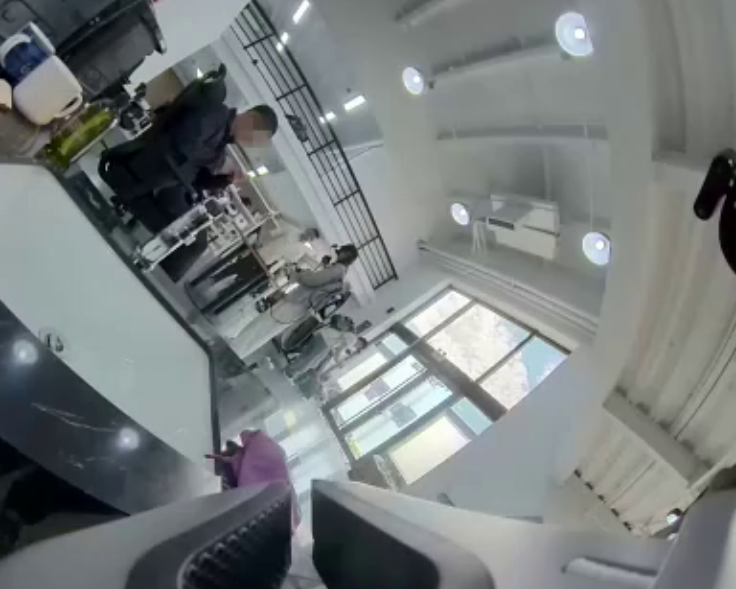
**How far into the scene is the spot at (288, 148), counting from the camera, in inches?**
approx. 199.1 inches

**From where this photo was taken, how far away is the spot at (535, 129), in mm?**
approx. 4256 millimeters

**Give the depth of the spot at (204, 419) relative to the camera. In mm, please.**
approx. 347 millimeters

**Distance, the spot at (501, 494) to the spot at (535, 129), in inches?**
approx. 205.9 inches

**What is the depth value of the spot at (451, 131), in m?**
approx. 5.468 meters

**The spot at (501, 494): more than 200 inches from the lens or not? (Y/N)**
N

